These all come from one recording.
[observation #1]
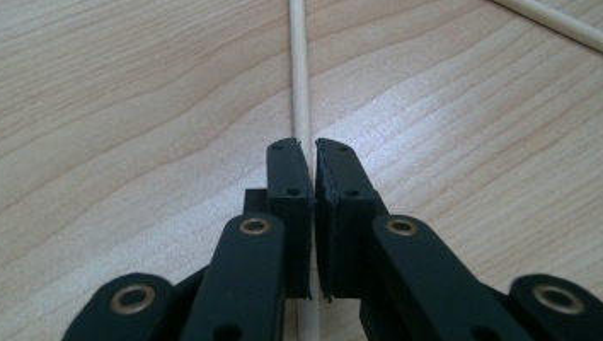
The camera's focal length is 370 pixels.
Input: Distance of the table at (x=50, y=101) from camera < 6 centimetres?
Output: No.
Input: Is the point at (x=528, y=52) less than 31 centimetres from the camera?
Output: Yes.
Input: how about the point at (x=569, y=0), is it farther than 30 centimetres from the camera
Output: No.
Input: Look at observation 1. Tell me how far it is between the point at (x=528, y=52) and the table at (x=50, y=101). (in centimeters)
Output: 17.4 centimetres.
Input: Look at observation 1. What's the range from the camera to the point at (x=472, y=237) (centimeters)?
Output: 11.7 centimetres.
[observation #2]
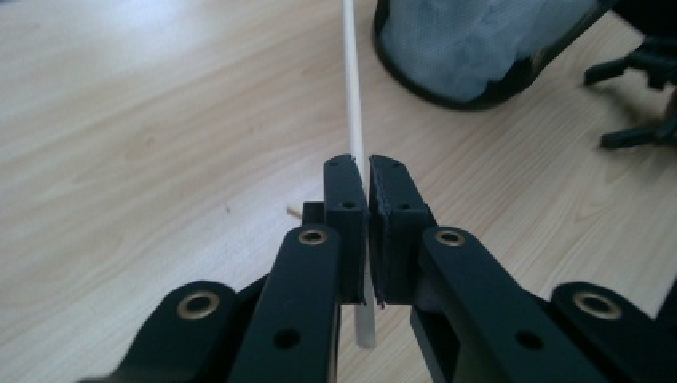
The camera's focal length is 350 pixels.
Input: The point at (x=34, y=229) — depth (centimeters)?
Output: 24.6 centimetres.
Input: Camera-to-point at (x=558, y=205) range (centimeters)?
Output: 34.4 centimetres.
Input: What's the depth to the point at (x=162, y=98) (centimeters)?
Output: 30.9 centimetres.
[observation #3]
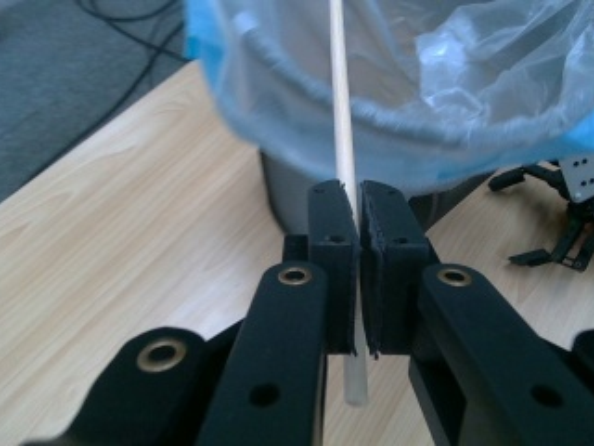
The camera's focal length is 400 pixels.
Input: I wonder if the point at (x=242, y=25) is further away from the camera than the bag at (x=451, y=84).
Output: No.
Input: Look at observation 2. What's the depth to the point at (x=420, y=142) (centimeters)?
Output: 34.2 centimetres.
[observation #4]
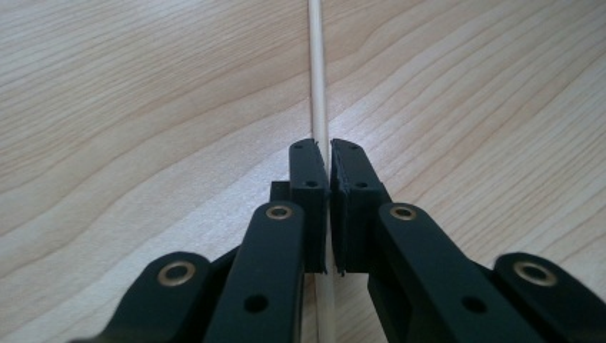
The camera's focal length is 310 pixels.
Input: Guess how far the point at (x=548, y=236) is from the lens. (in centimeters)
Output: 11.7 centimetres.
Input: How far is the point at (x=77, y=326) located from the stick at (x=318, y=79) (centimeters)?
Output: 11.9 centimetres.
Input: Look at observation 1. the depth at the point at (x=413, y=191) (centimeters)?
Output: 12.0 centimetres.
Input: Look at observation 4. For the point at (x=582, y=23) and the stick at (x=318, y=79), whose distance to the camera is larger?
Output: The point at (x=582, y=23).
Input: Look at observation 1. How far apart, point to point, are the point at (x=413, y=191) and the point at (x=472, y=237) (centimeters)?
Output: 2.3 centimetres.
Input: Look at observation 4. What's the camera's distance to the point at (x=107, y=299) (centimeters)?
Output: 9.6 centimetres.
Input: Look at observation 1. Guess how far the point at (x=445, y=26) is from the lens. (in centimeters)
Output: 14.7 centimetres.
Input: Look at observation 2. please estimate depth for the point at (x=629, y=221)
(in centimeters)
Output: 35.2 centimetres.
